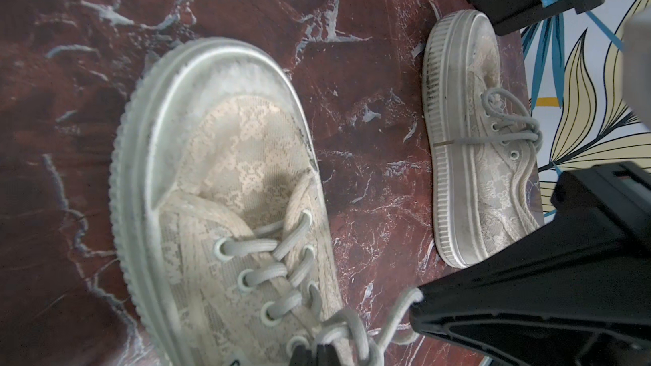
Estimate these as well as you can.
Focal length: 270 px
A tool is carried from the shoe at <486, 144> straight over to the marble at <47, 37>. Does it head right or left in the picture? Left
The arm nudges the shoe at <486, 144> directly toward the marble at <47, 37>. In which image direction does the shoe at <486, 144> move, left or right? Left
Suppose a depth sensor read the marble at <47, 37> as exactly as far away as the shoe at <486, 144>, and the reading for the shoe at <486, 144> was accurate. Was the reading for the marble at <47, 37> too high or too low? Too high
